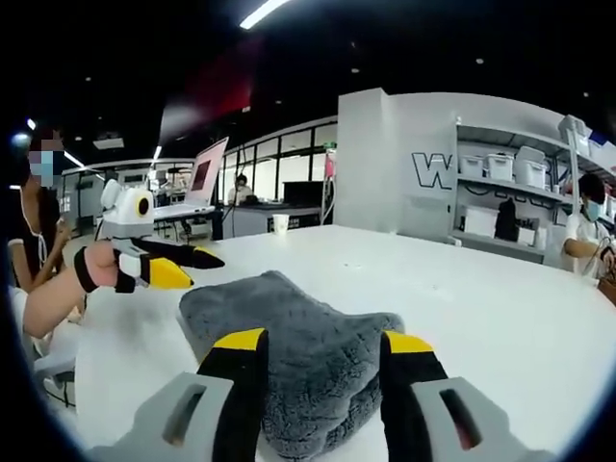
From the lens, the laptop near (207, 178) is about 0.6 meters away.
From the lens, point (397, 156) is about 2.5 meters away.
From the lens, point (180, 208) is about 0.6 meters away.
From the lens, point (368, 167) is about 2.5 meters away.
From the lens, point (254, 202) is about 2.9 meters away.
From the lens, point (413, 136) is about 2.2 meters away.
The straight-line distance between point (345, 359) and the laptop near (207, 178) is 0.7 meters.
